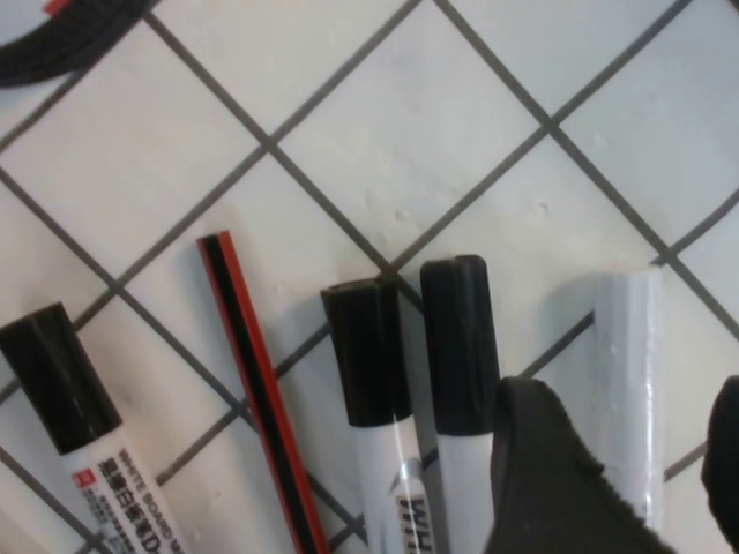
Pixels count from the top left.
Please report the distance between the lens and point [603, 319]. 15.0 cm
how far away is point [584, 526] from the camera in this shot 6.9 cm
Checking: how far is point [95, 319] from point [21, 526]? 5.3 cm
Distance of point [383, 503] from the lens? 15.0 cm
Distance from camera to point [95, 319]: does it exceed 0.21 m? No
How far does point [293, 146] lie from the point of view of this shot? 15.5 cm
